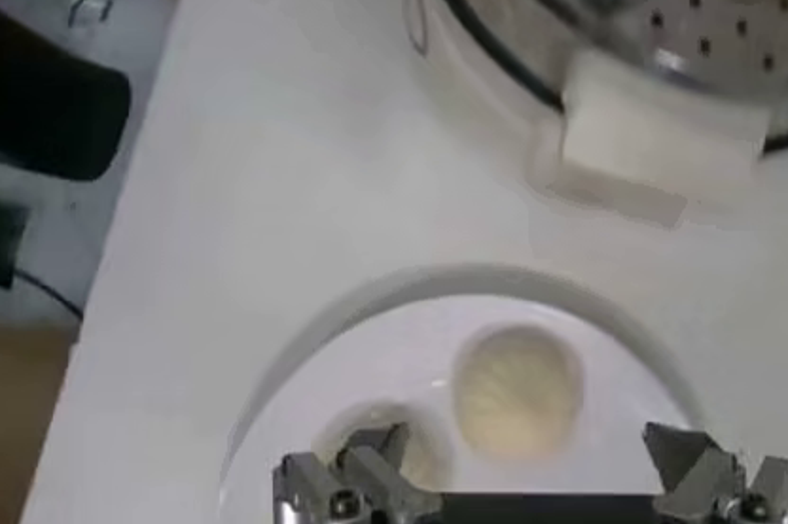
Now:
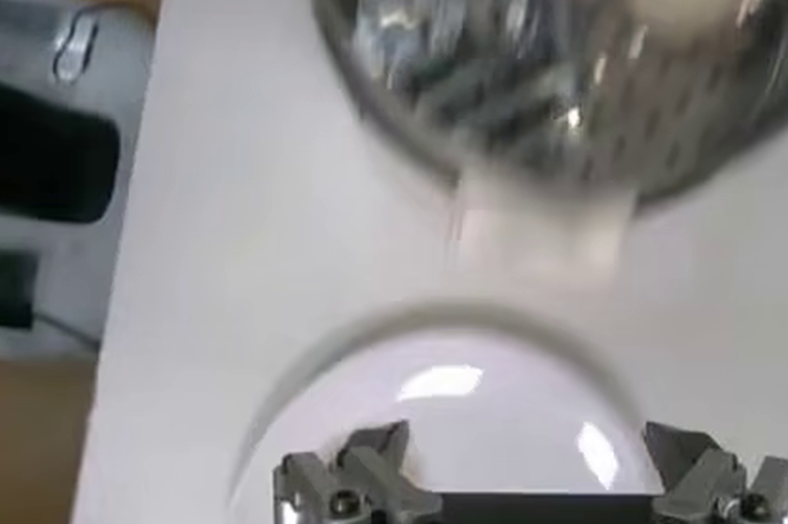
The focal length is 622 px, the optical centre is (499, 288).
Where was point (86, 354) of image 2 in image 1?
[67, 321]
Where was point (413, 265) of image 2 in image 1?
[450, 222]
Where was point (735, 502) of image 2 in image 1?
on the gripper
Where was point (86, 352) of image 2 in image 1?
[67, 318]
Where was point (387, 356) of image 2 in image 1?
[413, 318]
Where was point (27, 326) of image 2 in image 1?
[6, 283]
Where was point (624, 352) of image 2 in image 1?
[679, 345]
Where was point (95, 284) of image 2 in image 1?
[85, 246]
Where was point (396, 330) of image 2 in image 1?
[424, 293]
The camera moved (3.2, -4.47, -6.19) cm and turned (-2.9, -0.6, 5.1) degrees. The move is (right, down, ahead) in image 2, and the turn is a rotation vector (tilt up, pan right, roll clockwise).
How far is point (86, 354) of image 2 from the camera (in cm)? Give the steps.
Match in image 1: (67, 321)
Lens distortion: small
With the camera's turn undone = (67, 321) rotated by (2.9, 0.6, -5.1) degrees = (81, 327)
Shift in y = 327 - 354 = -27 px
Pixels from centre = 327 - 288 = 39 px
Depth = (focal length * move down - pixels from centre * move ahead) / shift = (622 * (-4.47) - 39 * (-6.19)) / (-27) = (-2780.34 - (-241.41)) / (-27) = -2538.93 / (-27) = 94.0 cm
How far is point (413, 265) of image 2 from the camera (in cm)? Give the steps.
Match in image 1: (450, 222)
Lens distortion: small
With the camera's turn undone = (450, 222) rotated by (2.9, 0.6, -5.1) degrees = (449, 194)
Shift in y = 194 - 265 = -71 px
Pixels from centre = 194 - 288 = -94 px
Depth = (focal length * move down - pixels from centre * move ahead) / shift = (622 * (-4.47) - (-94) * (-6.19)) / (-71) = (-2780.34 - 581.86) / (-71) = -3362.2 / (-71) = 47.4 cm
